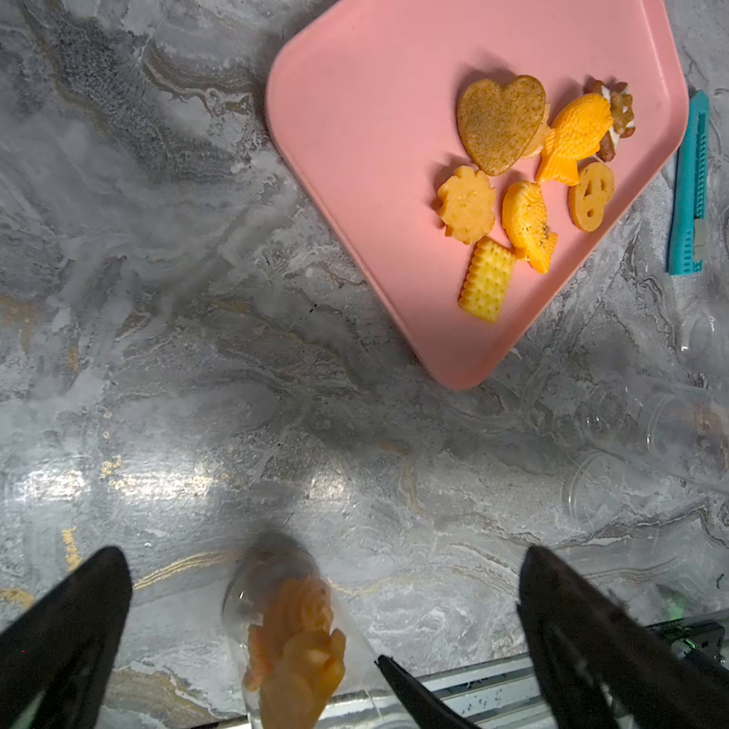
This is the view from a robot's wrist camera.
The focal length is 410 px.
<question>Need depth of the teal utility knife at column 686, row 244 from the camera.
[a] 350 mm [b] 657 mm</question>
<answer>a</answer>
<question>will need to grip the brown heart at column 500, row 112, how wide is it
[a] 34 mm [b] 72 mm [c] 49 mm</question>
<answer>c</answer>
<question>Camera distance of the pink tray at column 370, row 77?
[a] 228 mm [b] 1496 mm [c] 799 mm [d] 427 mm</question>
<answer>a</answer>
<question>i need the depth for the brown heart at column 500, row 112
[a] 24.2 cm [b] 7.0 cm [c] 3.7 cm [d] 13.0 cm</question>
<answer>a</answer>
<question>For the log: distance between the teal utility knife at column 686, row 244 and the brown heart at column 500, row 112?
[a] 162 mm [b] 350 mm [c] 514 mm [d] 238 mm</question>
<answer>d</answer>
